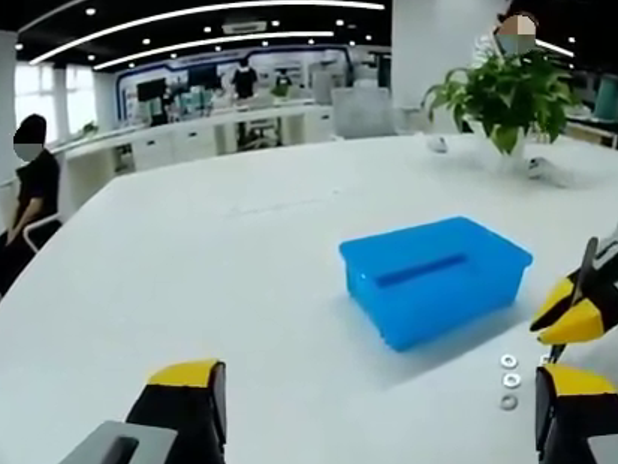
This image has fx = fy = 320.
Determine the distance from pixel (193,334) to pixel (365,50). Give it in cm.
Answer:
Approximately 532.8 cm.
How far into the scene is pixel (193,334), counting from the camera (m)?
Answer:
Approximately 0.295 m.
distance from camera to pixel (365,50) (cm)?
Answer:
Close to 453.1 cm.
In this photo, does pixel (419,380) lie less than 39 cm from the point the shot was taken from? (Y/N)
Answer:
Y
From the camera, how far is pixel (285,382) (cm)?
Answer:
Around 23.6 cm.
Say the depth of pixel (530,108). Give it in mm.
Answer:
Close to 542 mm.
